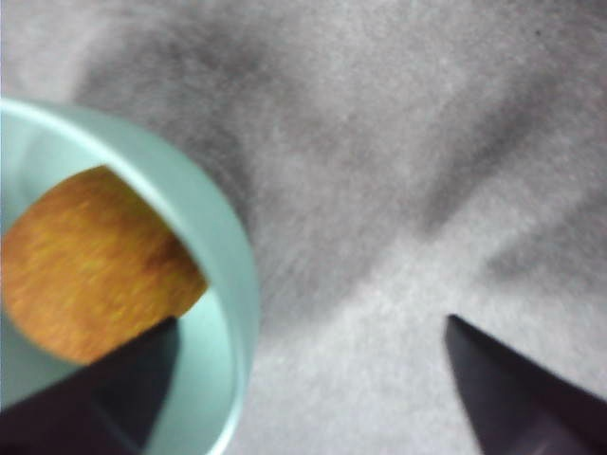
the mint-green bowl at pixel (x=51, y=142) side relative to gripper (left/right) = Left
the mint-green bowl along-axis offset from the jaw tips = 38 millimetres
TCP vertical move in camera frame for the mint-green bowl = Up
